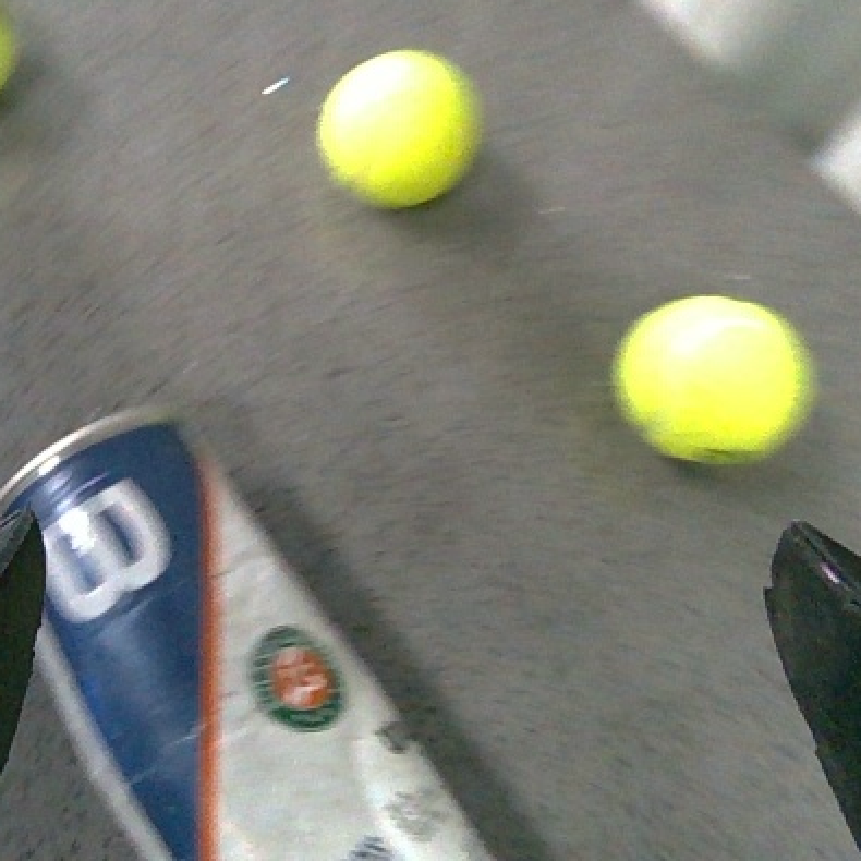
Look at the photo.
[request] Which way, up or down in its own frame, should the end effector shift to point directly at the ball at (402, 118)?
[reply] For pointing at the ball at (402, 118), the required vertical shift in the gripper's own frame is down.
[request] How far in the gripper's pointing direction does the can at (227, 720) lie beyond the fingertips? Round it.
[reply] The forward offset of the can from the gripper's fingertips along the approach axis is 7 cm.
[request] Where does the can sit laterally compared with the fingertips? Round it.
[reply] With respect to the gripper tips, the lateral displacement of the can is 3 cm to the left.
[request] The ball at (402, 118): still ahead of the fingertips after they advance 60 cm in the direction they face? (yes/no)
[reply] no
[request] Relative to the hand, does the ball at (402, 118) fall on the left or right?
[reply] To line up with the ball at (402, 118), the gripper must shift right.
